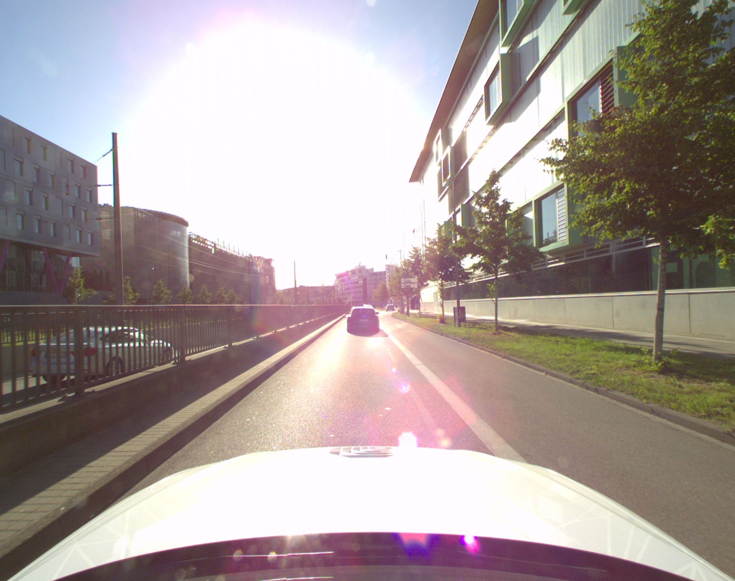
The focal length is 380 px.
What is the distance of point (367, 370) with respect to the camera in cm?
871

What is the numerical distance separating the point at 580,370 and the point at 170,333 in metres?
7.87

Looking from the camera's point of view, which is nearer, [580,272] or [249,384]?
[249,384]

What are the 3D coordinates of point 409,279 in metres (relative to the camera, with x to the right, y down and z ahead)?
(4.47, -1.11, 42.17)

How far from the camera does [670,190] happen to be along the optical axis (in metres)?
7.46

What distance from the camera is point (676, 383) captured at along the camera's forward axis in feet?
21.3

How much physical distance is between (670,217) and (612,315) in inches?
415

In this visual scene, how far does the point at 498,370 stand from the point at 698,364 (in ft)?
12.5

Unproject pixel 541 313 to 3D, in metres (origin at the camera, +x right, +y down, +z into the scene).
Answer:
(10.32, 1.42, 23.01)

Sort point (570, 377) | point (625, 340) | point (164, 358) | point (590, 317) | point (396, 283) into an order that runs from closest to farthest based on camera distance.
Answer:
point (164, 358) < point (570, 377) < point (625, 340) < point (590, 317) < point (396, 283)

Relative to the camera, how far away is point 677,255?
6867 millimetres

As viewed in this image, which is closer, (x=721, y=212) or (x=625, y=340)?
(x=721, y=212)

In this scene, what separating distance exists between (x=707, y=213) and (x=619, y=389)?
125 inches

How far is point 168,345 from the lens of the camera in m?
6.03

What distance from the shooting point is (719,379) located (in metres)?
6.40

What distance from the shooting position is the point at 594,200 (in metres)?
8.17

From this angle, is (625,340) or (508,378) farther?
(625,340)

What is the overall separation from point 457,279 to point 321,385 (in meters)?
16.6

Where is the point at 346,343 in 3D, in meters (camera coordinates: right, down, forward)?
(-0.90, 2.10, 15.05)

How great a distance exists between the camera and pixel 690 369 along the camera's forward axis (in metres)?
7.43

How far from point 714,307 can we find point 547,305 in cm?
1032

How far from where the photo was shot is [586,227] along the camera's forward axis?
9.01 m

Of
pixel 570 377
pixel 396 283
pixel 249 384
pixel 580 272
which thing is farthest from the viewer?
pixel 396 283
